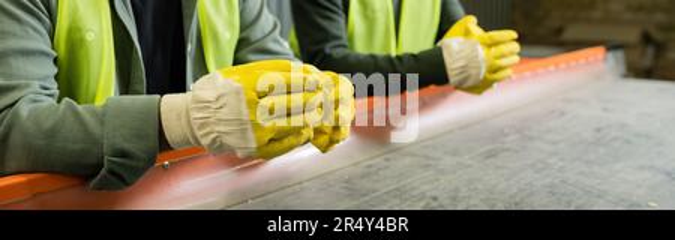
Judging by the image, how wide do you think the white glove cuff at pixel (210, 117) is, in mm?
116 millimetres
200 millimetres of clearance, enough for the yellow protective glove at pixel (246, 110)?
yes
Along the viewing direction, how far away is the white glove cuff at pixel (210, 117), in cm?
121.5 centimetres
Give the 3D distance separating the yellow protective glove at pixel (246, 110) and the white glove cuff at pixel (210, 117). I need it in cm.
5.0 centimetres
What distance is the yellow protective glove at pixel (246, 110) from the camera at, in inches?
47.3 inches
